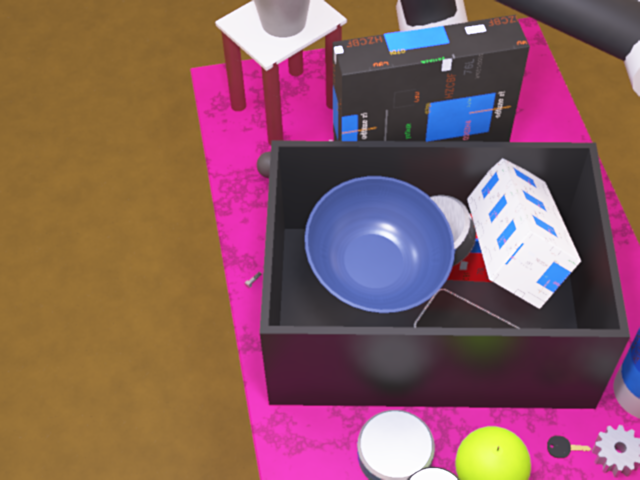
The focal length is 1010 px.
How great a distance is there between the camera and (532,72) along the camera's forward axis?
1485 mm

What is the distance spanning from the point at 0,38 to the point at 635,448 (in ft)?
7.40

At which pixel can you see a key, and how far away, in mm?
[562,447], 1148 mm

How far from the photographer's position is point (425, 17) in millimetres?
1277

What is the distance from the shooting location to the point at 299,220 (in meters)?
1.31

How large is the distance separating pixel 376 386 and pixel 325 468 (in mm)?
109

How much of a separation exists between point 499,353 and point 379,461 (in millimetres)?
178

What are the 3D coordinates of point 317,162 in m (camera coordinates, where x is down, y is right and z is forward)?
(-0.093, -0.003, 1.214)

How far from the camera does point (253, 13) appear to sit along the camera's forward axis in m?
1.33

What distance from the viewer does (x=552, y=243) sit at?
41.01 inches

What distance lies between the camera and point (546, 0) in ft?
3.86

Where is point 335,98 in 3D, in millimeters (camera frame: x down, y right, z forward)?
(-166, 18, 1188)

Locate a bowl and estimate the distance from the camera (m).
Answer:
[379, 244], 1.158 m

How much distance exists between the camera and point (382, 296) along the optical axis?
1128mm

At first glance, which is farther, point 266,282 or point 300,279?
point 300,279

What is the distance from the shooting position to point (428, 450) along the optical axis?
3.656 ft

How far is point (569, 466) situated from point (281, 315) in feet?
1.25

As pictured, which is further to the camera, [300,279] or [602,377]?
[300,279]

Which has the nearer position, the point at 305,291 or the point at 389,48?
the point at 389,48
